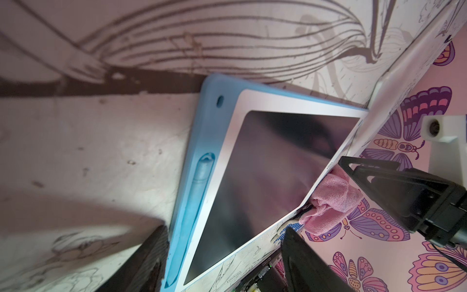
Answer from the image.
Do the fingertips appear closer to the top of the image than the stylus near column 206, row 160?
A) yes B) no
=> B
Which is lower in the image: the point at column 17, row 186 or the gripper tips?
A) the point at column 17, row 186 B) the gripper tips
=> B
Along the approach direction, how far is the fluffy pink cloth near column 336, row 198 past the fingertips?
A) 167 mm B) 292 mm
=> A
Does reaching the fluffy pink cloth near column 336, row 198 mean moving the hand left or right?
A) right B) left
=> A
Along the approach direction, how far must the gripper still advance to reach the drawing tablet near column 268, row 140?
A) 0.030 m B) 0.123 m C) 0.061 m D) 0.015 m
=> A
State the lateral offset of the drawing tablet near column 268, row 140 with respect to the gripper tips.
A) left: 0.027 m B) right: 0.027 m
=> B
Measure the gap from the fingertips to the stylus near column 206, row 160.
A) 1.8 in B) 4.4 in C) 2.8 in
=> A
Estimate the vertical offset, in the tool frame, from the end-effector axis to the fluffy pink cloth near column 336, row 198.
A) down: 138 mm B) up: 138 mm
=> A
